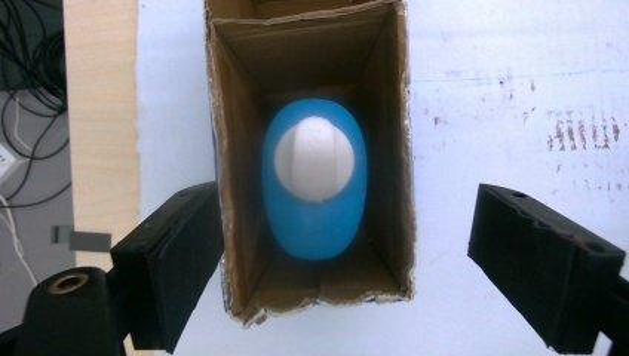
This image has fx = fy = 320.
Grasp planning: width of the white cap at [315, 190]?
33 millimeters

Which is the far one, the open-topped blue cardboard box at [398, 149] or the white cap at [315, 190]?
the open-topped blue cardboard box

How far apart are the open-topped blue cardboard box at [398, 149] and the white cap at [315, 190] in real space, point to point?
61 millimeters

